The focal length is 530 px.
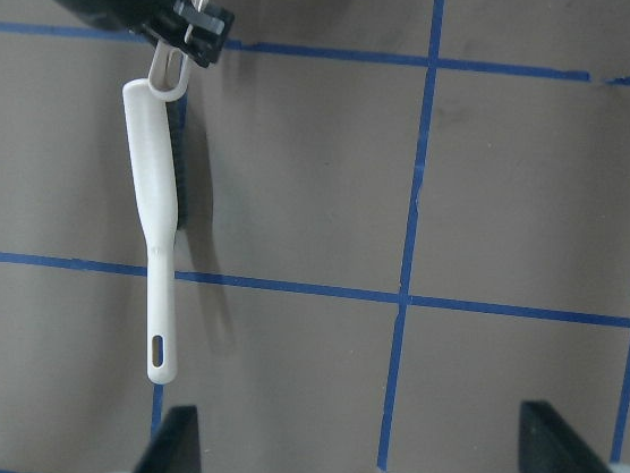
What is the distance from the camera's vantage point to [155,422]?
0.57m

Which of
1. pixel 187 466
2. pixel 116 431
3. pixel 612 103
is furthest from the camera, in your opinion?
pixel 116 431

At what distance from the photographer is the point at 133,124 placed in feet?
1.54

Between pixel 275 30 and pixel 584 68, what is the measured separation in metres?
0.30

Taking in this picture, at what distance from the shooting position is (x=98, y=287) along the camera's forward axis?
0.56 m

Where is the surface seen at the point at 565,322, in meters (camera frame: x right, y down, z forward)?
(0.253, 0.087, 0.533)

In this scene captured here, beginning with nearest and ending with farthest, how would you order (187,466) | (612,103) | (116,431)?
(187,466)
(612,103)
(116,431)

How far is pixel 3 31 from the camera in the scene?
0.53 metres

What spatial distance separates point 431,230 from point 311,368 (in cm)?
18.8

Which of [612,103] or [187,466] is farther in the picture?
[612,103]

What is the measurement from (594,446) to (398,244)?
11.51 inches

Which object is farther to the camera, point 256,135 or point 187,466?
point 256,135

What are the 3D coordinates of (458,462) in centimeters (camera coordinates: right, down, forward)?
(15.0, 23.6, 55.6)

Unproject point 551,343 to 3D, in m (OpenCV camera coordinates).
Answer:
(0.240, 0.108, 0.536)

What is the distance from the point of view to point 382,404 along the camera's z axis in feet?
1.81

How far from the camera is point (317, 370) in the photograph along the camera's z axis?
553mm

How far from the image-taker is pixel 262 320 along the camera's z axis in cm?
55.0

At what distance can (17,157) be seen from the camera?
544 millimetres

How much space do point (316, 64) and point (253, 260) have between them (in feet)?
0.68

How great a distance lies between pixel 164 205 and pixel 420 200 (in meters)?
0.25

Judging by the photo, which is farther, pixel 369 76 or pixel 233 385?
pixel 233 385

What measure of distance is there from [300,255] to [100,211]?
0.21 meters

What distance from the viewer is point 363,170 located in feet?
1.73
